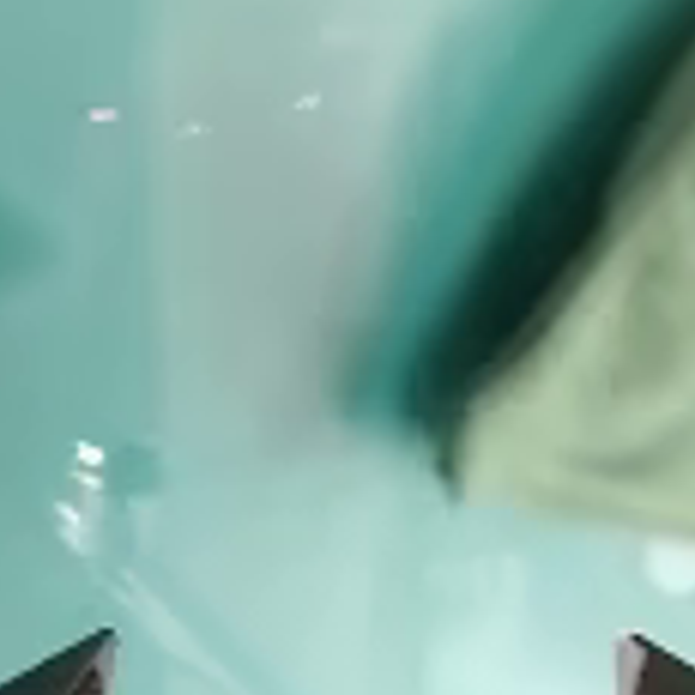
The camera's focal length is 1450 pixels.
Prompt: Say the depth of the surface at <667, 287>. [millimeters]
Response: about 277 mm

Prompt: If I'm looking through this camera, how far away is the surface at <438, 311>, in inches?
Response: about 10.3 in

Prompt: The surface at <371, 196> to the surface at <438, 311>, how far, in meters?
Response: about 0.025 m

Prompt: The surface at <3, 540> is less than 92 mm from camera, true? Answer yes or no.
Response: no

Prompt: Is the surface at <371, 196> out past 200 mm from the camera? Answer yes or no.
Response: yes

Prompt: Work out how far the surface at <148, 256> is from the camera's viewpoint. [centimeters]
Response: about 23.0 cm

